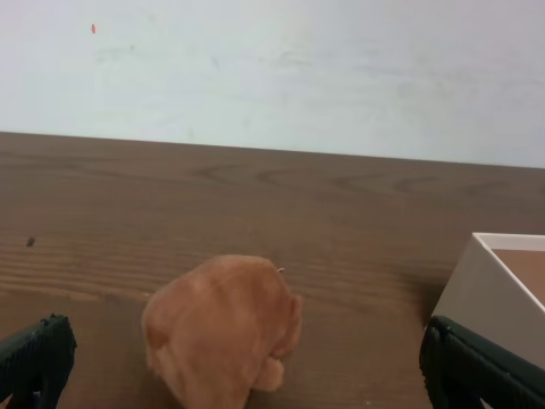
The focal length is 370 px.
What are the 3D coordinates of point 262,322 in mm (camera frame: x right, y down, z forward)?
(-6, 72, 227)

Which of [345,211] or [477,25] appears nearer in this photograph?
[345,211]

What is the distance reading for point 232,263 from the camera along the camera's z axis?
0.242 metres

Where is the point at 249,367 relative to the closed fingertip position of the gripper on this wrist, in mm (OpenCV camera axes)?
(-5, 62, 120)

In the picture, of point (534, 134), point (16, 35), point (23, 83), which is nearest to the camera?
point (16, 35)

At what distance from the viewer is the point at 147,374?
25.4cm

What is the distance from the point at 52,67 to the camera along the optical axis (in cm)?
52.0

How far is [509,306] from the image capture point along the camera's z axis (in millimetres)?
237

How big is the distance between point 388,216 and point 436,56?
0.253 meters

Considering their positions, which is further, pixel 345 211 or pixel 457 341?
pixel 345 211

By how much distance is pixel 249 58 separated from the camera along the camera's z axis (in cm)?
52.7

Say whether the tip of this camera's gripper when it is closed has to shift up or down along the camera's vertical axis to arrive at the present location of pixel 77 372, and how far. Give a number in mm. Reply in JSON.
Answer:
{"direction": "down", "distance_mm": 85}

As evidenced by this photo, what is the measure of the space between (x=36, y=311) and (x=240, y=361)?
189 millimetres

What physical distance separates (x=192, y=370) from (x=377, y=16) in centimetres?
50.1

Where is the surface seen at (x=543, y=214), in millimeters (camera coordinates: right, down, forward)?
(366, 13, 529)

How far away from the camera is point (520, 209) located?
534mm

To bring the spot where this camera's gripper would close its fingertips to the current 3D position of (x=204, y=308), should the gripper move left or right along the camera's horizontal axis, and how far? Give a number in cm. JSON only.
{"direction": "left", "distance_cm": 3.1}

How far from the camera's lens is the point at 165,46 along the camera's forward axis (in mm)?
512

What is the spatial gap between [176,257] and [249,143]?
28.3 cm

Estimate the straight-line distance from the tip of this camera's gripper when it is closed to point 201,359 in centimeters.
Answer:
12.6

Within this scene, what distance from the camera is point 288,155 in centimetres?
59.8

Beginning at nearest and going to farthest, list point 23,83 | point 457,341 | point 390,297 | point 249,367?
point 457,341
point 249,367
point 390,297
point 23,83

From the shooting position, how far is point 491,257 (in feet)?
0.831

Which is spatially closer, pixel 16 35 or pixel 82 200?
pixel 82 200

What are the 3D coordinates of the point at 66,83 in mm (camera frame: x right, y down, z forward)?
(-314, -184, 533)

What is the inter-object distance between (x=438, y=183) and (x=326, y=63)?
0.245 meters

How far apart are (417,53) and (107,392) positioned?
556 millimetres
